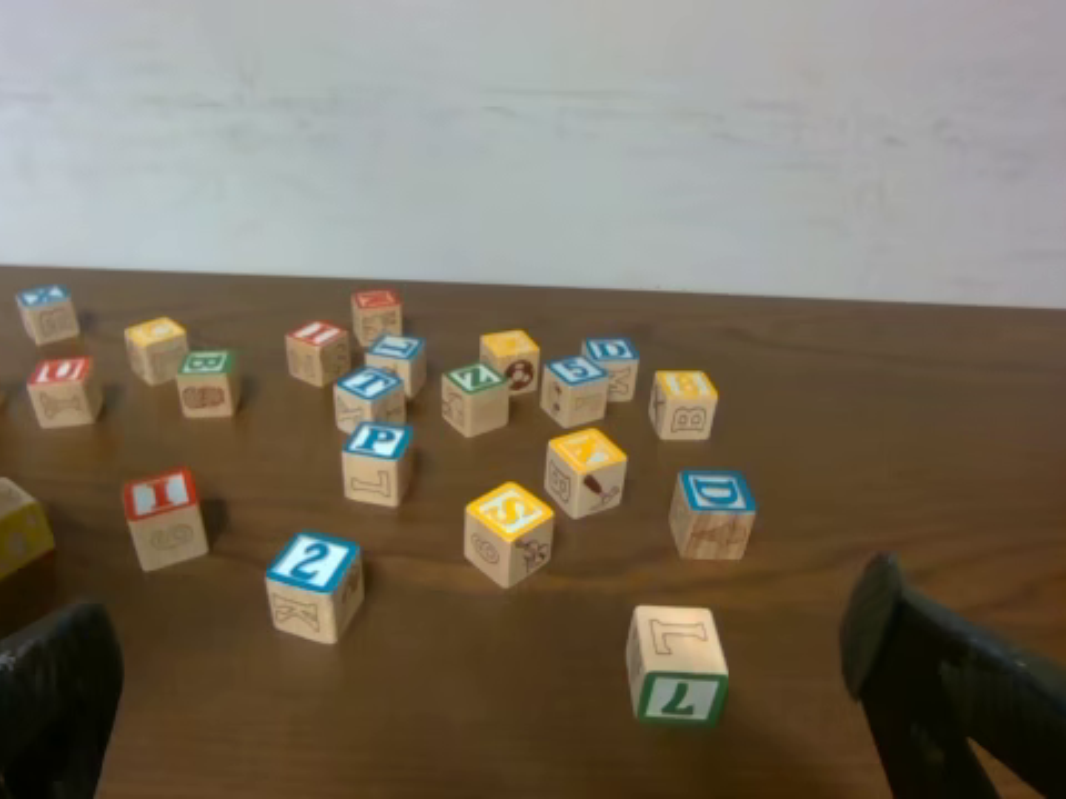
Input: Edge to edge, how wide is the yellow-faced cube located at (x=585, y=467)?
A. 0.096 metres
B. 0.061 metres
C. 0.025 metres
D. 0.039 metres
Output: D. 0.039 metres
Input: Give me the width of the yellow-topped cube located at (x=507, y=518), please.
A. 0.042 metres
B. 0.069 metres
Output: A. 0.042 metres
